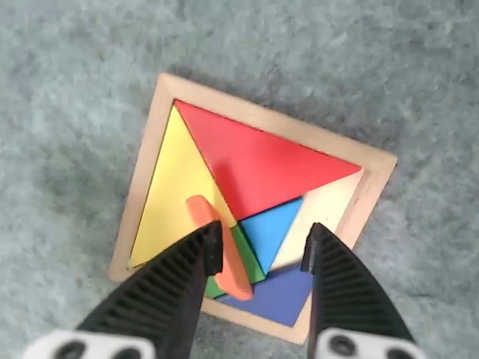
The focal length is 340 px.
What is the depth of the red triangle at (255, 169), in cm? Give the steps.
Real size ~ 4.7 cm
Opposite edges: (238, 219), (268, 133)
Size in the image = sqrt((268 - 238)**2 + (219 - 133)**2) = 91 px
Depth = focal length * real size / size in the image = 340 * 4.7 / 91 = 17.6 cm
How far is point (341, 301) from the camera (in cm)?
8.9
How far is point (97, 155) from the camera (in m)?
0.185
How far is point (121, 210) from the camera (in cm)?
19.3
